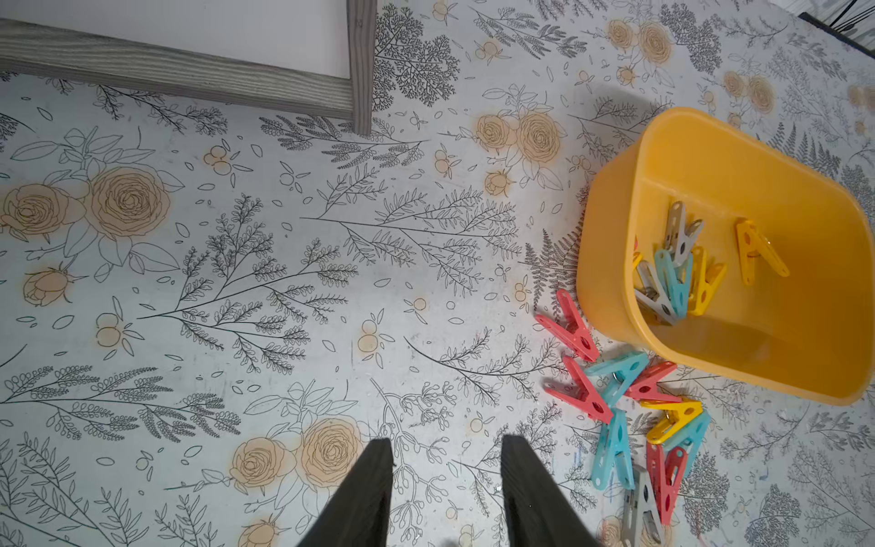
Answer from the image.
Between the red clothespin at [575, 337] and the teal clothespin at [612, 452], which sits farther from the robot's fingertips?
The teal clothespin.
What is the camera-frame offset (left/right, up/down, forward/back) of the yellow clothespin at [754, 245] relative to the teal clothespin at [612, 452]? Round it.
Right: 16 centimeters; up: 15 centimeters; forward: 5 centimeters.
